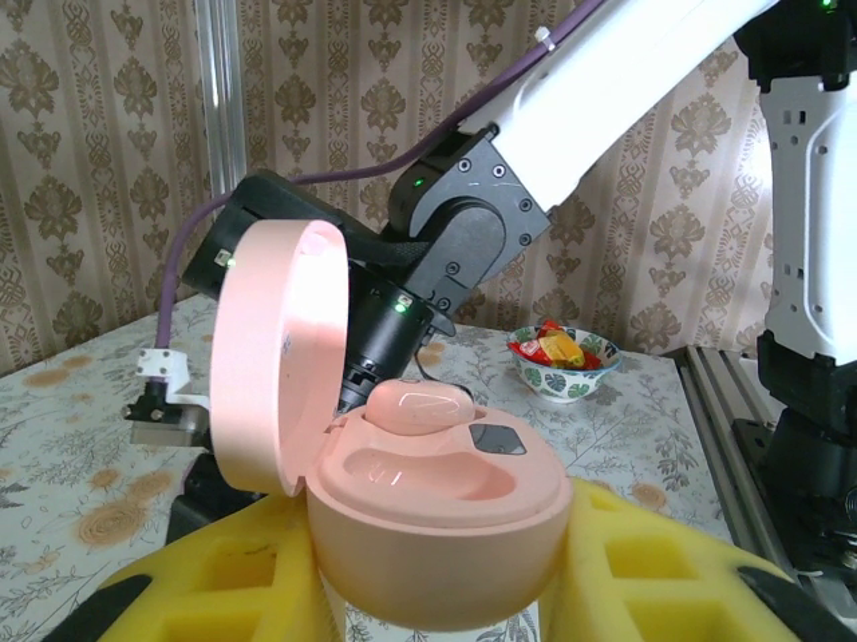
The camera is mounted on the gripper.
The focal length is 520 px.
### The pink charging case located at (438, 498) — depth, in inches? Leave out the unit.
2.5

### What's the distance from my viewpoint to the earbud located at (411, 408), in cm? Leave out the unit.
8.9

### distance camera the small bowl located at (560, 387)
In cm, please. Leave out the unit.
53.3

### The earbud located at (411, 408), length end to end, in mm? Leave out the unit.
19

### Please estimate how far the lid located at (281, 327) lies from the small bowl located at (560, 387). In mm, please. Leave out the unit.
500

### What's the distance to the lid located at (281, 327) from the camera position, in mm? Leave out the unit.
59

